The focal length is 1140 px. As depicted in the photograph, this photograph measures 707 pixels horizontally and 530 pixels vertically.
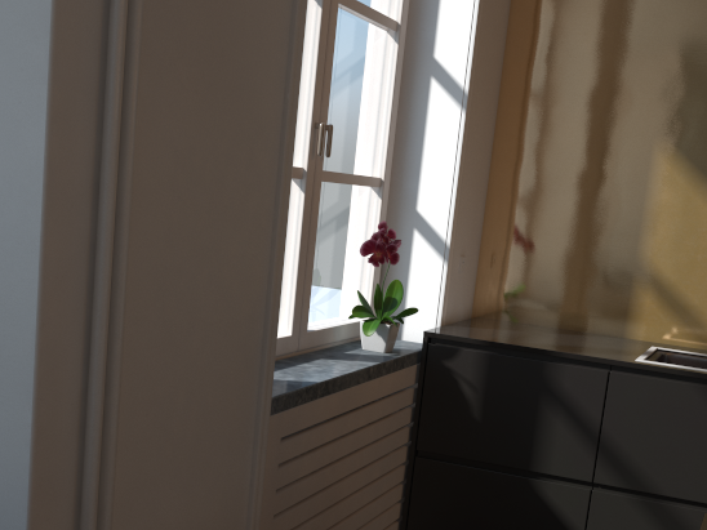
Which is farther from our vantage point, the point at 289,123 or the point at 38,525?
the point at 289,123

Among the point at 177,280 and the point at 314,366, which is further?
the point at 314,366

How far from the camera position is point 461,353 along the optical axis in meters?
3.88

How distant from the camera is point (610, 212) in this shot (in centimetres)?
438

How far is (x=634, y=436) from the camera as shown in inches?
145

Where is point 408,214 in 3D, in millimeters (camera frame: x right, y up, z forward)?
(199, 178, 4179)

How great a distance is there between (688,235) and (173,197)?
256 centimetres

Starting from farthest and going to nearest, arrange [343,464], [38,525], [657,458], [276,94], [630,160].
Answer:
[630,160] > [657,458] > [343,464] > [276,94] > [38,525]

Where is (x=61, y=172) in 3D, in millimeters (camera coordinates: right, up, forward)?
(-485, 151, 1945)

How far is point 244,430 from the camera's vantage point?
2.72 m

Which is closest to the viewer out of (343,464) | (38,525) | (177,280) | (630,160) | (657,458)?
(38,525)

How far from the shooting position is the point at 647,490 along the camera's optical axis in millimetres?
3663

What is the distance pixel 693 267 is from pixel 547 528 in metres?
1.18

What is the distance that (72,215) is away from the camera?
1987 millimetres

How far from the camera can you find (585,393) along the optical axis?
12.2 ft

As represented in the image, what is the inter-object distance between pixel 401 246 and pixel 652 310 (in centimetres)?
100

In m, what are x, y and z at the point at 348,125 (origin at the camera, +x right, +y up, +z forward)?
(-0.07, 2.15, 18.34)

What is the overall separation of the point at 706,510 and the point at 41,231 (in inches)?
99.4

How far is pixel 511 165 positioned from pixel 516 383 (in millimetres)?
1054

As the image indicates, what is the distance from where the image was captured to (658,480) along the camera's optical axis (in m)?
3.65

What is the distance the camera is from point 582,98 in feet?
14.5

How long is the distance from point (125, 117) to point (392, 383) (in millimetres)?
1849

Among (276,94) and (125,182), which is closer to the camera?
(125,182)
